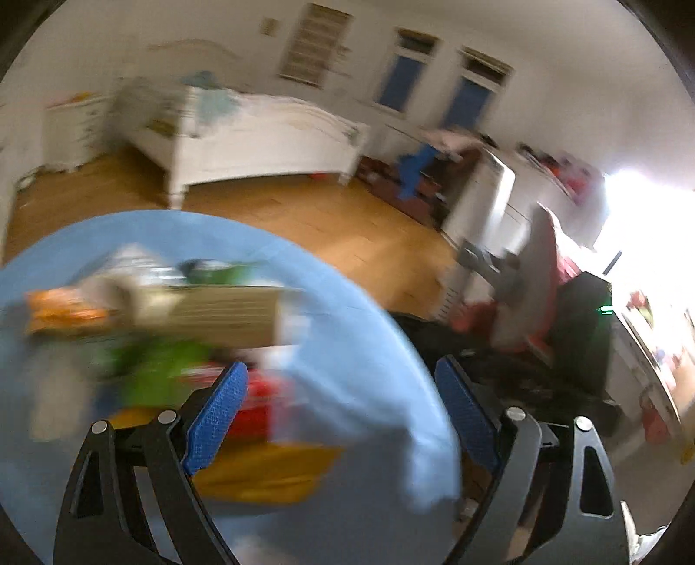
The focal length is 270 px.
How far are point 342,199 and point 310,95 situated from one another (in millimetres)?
2362

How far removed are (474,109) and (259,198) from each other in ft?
9.511

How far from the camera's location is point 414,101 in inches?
112.10

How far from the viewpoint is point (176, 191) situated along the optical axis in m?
1.222

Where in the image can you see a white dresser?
(73,130)

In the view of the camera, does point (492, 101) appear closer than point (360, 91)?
Yes

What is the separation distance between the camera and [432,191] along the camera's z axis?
2510mm

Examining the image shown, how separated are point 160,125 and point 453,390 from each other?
1.929 meters

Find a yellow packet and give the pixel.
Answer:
[265, 473]

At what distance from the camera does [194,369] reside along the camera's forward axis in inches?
5.12

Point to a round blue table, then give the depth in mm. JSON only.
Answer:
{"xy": [369, 321], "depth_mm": 311}

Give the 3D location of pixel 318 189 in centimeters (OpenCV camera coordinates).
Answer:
(-20.8, -92.8, 234.3)

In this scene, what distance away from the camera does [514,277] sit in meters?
0.581

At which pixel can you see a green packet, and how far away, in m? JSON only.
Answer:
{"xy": [160, 373], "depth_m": 0.127}

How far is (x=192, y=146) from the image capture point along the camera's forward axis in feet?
3.610

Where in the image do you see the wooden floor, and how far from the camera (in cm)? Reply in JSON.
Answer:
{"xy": [326, 217], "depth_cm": 191.8}

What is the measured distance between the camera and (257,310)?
0.129 metres

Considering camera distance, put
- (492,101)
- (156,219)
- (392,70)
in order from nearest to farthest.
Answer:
(156,219) → (492,101) → (392,70)

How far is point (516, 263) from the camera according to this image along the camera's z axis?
2.269ft

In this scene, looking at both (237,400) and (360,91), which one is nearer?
(237,400)

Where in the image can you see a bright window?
(642,226)

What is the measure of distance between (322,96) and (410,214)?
2.460 meters

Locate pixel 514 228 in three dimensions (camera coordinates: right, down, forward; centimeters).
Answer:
(140.7, -50.1, 180.7)
